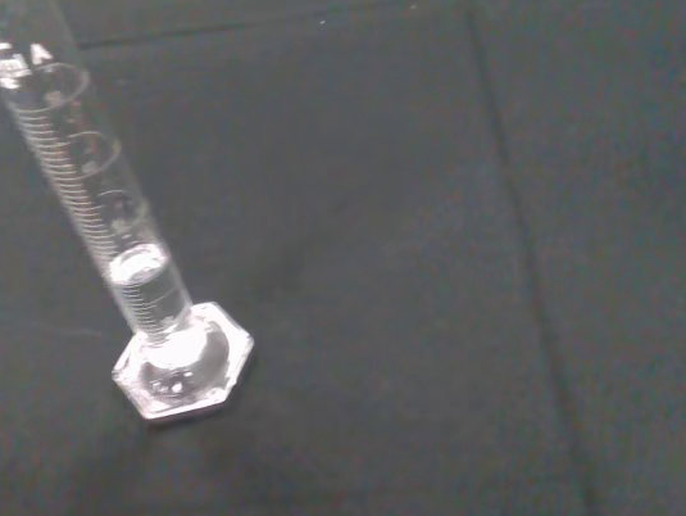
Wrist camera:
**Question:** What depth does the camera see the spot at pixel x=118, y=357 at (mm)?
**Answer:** 371 mm

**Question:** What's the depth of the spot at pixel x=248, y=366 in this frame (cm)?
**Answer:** 35.8 cm

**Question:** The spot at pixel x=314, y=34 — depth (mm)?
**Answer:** 532 mm

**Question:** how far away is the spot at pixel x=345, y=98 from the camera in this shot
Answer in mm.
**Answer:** 481 mm

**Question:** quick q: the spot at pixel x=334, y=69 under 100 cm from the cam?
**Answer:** yes

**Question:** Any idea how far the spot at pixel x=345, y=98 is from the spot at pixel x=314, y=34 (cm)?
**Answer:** 7.8 cm

